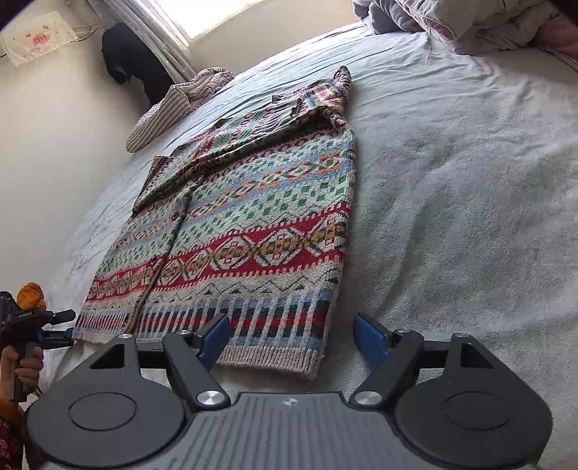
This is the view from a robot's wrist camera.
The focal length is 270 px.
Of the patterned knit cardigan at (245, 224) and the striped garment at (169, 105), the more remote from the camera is the striped garment.
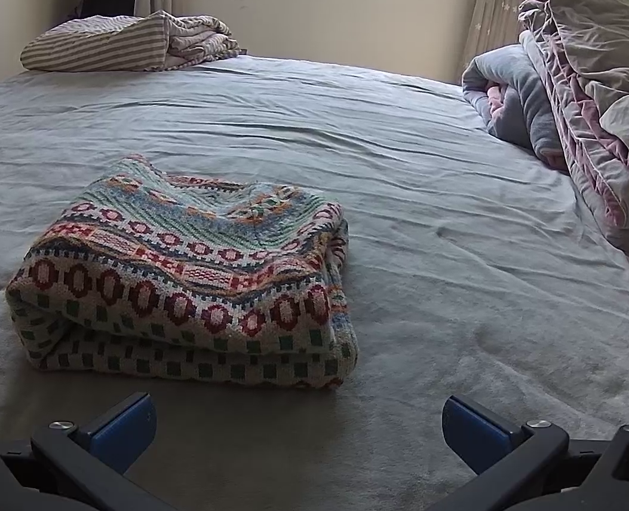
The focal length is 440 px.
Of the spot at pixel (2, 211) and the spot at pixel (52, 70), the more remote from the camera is the spot at pixel (52, 70).
